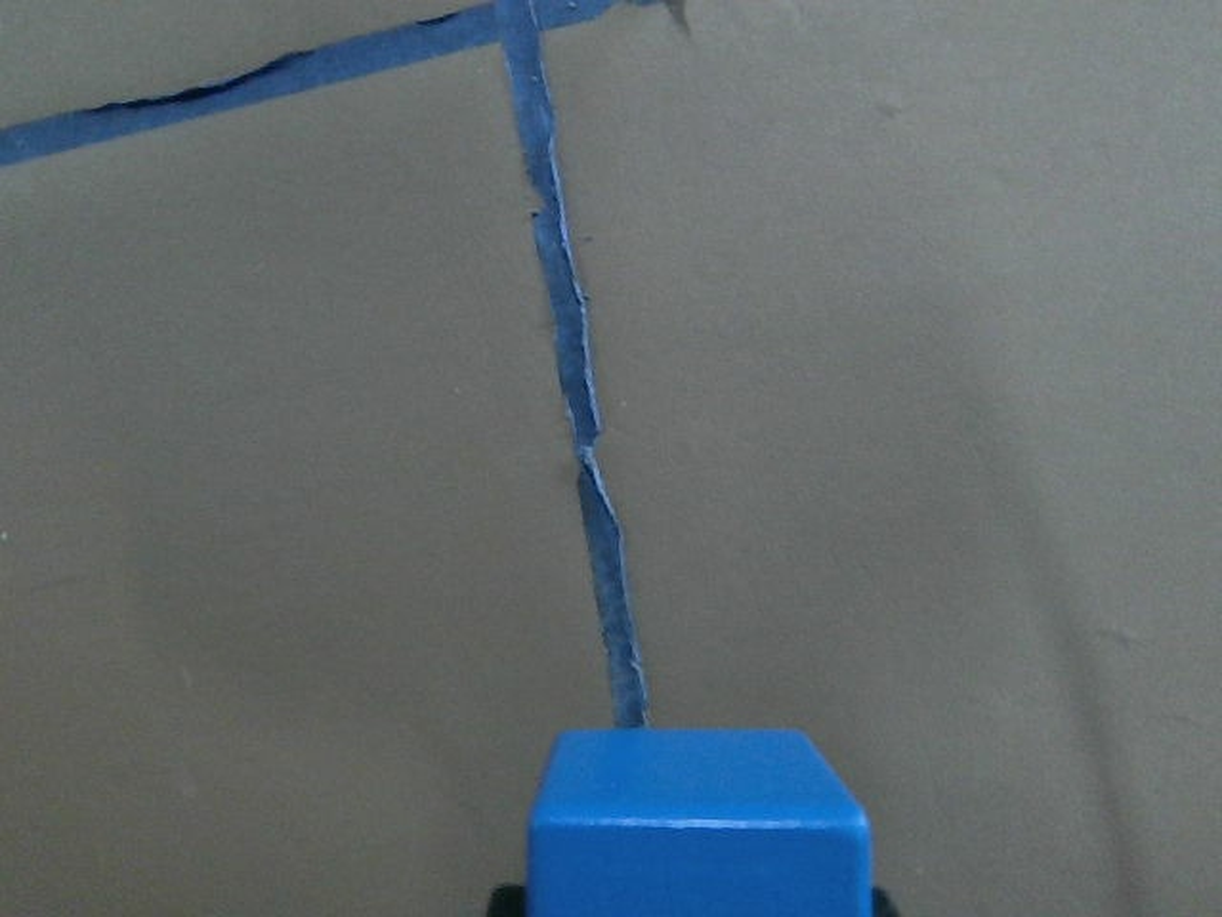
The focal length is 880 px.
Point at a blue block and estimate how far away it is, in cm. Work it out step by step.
Pixel: (655, 822)
Edges: (531, 823), (865, 823)
Size in pixels = 865 − 531 = 334 px
Physical size ≈ 4.7 cm
Distance = focal length × physical size / size in pixels = 880 × 4.7 / 334 = 12.4 cm
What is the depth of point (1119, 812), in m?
0.190
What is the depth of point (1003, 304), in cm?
19.6
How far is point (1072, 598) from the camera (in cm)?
19.2
